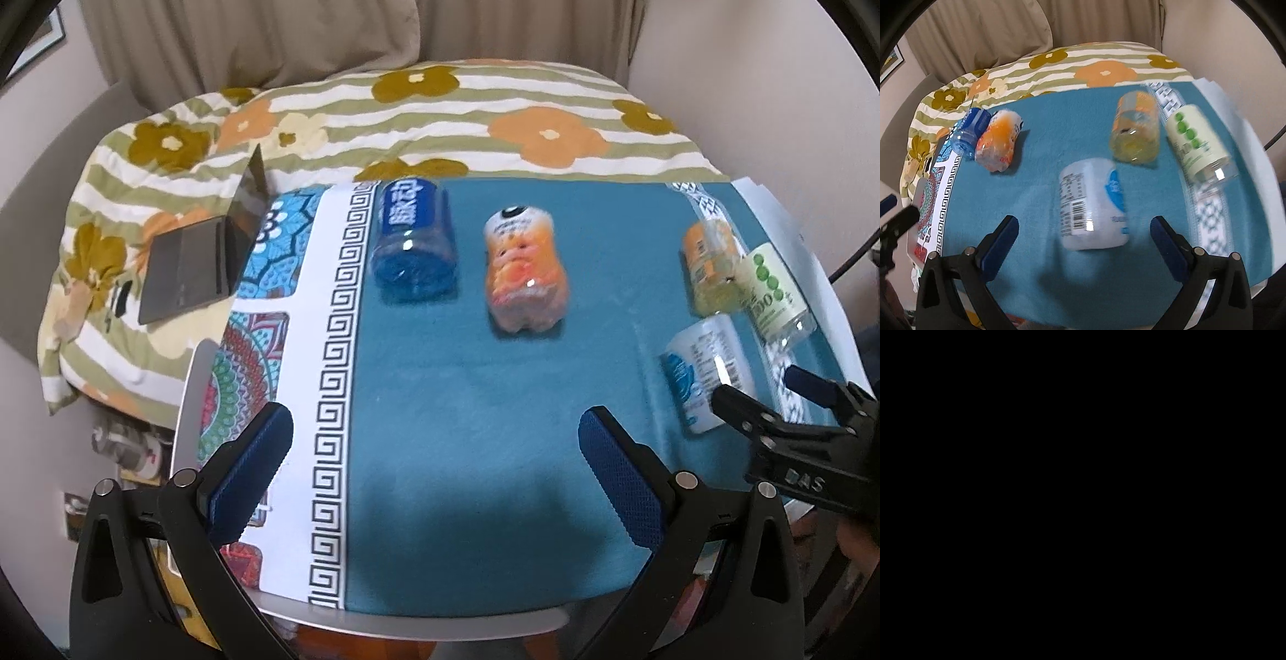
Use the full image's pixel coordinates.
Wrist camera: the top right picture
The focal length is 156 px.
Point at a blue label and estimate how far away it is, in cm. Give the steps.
Pixel: (1115, 191)
Opposite edges: (1109, 175), (1118, 208)
Size in pixels = sqrt((1118 - 1109)^2 + (208 - 175)^2) = 34 px
Actual size ≈ 3.2 cm
Depth = focal length * actual size / size in pixels = 156 * 3.2 / 34 = 14.7 cm
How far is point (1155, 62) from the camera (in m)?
0.630
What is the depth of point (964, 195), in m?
0.210
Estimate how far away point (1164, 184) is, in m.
0.174
